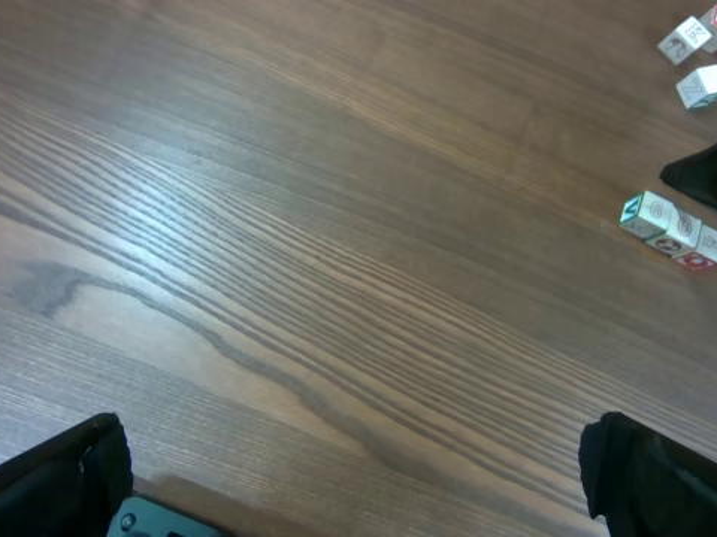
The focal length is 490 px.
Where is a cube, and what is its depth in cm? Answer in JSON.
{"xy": [705, 84], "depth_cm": 48.7}
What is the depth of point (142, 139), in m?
0.42
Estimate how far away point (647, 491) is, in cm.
7.8
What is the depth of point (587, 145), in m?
0.48
